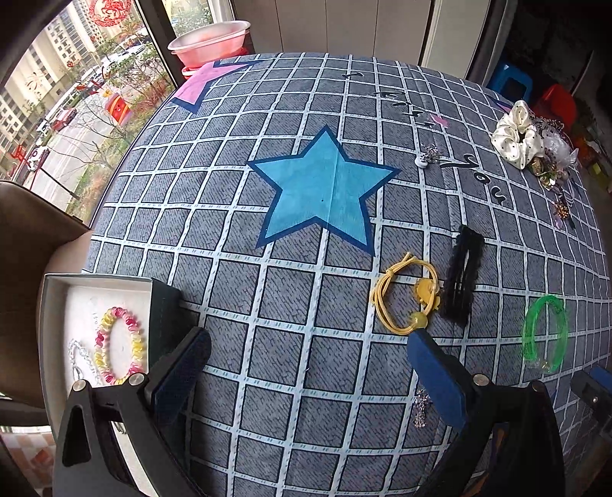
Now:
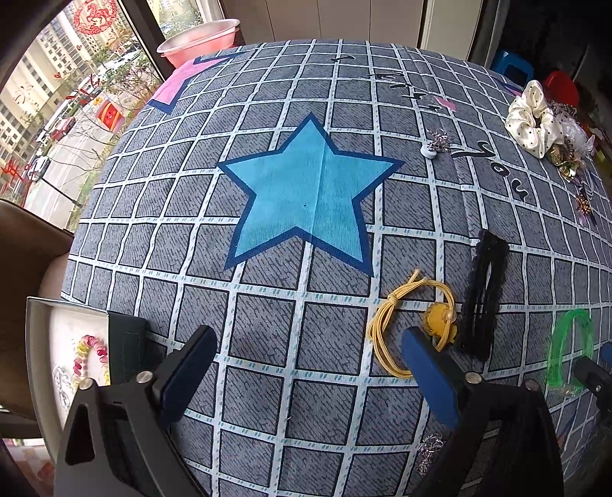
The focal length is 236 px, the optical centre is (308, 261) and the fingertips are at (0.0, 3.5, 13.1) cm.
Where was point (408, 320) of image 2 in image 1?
[401, 291]
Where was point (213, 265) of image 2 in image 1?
[246, 244]
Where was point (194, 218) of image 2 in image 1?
[228, 206]
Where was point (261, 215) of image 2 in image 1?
[287, 206]
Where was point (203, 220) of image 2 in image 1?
[236, 208]
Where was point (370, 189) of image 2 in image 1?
[373, 190]
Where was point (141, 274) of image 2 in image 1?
[176, 251]
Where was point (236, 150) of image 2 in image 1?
[263, 152]
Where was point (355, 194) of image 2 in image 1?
[362, 194]
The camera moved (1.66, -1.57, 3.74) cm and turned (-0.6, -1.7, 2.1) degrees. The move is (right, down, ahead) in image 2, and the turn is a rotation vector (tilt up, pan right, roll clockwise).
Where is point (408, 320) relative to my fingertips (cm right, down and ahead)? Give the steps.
In image 1: (401, 291)
Lens distortion: too large to triangulate
Depth by eye ≈ 11.9 cm
Right of the camera ≈ 5.5 cm
Down from the camera ≈ 3.3 cm
Offset = (right, down, depth) - fingertips = (5.5, 3.3, 11.9) - (0.0, 3.5, 13.1) = (5.5, -0.2, -1.2) cm
Is that point where the fingertips would close? no
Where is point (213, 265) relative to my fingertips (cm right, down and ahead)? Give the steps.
In image 1: (246, 244)
Lens distortion: small
Without the rotation = (246, 244) rotated by (0.6, 1.7, -2.1) degrees = (253, 244)
Disparity in x = 253 - 213 = 40 px
Pixels from centre = 253 - 308 = -55 px
Depth = (focal length × move right - pixels from centre × move ahead) / disparity = (236 × 1.66 - (-55) × 3.74) / 40 = (391.76 - (-205.7)) / 40 = 597.46 / 40 = 14.9 cm
Right of the camera ≈ -6.4 cm
Down from the camera ≈ 0.3 cm
Offset = (right, down, depth) - fingertips = (-6.4, 0.3, 14.9) - (0.0, 3.5, 13.1) = (-6.4, -3.2, 1.8) cm
Is that point where the fingertips would close? no
